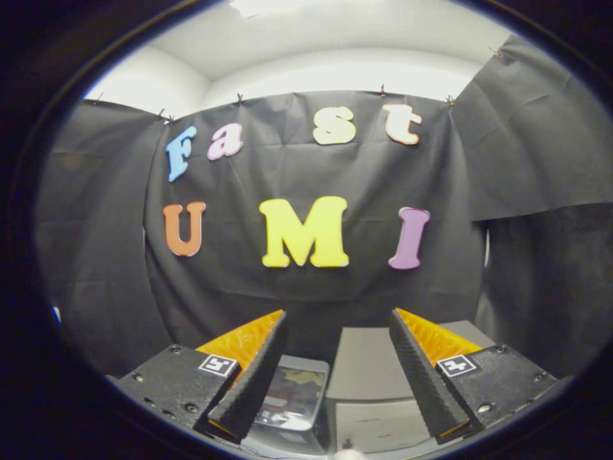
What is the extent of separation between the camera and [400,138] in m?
0.752

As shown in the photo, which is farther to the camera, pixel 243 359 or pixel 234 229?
pixel 234 229

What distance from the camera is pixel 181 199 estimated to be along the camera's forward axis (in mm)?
959

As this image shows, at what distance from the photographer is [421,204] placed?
73.8cm

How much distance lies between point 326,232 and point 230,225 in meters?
0.440

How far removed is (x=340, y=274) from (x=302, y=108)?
3.013 ft

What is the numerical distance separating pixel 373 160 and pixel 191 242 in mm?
965

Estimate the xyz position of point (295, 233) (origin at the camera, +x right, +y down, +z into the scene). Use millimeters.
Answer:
(-46, 16, 830)

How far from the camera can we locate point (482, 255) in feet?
2.063

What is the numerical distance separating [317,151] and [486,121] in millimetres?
744

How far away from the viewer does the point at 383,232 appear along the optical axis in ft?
2.517

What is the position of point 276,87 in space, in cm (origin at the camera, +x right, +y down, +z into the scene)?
(-22.7, -92.7, 89.2)

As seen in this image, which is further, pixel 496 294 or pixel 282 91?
pixel 282 91

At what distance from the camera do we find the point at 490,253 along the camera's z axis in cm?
59.6

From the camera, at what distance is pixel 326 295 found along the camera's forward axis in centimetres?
80.8

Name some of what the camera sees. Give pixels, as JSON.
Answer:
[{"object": "washing machine", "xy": [369, 383]}, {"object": "white wall", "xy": [337, 73]}]

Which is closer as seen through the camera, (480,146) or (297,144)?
(480,146)

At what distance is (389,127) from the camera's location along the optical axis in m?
0.762
